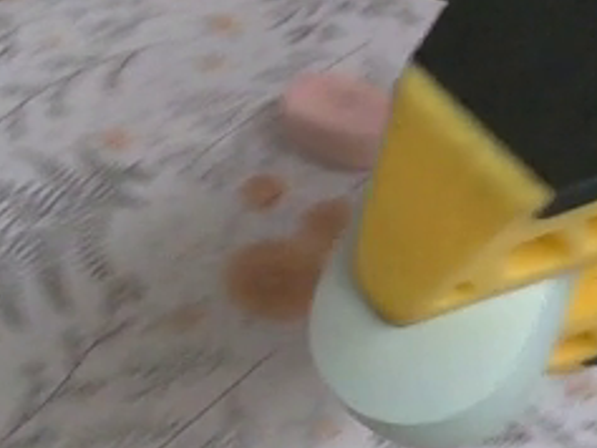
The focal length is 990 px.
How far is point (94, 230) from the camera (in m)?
0.426
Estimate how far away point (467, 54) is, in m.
0.157
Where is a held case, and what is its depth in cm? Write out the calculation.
Location: (424, 366)
Endpoints: (309, 329), (545, 370)
Size in the image = sqrt((545 - 309)**2 + (370 - 329)**2) = 240 px
Actual size ~ 4.2 cm
Depth = focal length * actual size / size in the image = 990 * 4.2 / 240 = 17.3 cm
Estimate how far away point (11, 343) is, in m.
0.377
